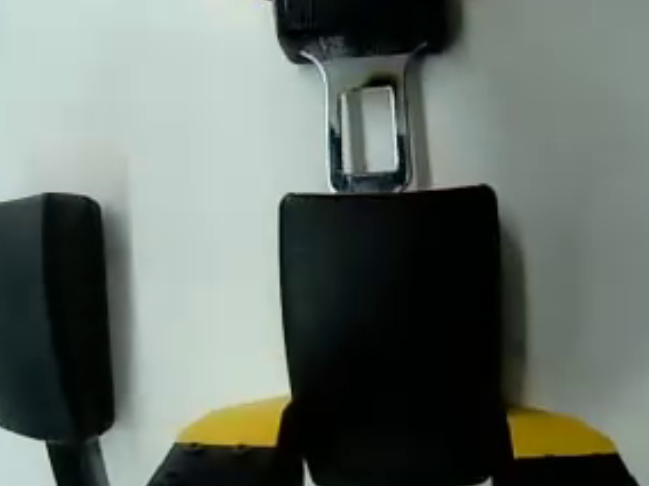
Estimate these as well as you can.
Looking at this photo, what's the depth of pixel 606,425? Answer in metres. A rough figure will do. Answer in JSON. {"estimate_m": 0.12}
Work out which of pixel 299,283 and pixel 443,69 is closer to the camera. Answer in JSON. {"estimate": "pixel 299,283"}
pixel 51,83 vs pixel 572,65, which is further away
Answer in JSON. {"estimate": "pixel 51,83"}
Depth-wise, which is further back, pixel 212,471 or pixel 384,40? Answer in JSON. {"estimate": "pixel 384,40"}
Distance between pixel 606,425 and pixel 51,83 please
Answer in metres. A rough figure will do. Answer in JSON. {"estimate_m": 0.22}
